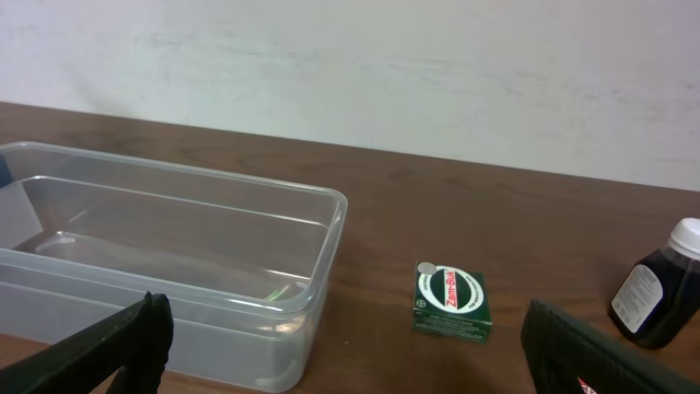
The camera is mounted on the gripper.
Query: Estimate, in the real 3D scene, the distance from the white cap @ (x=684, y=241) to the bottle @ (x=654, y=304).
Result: Measured in 3D, the distance from the white cap @ (x=684, y=241) to the bottle @ (x=654, y=304) is 6 centimeters.
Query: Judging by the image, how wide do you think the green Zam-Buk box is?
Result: The true width of the green Zam-Buk box is 6 centimeters.
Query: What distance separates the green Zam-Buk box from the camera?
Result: From where the picture was taken, the green Zam-Buk box is about 29 centimeters away.
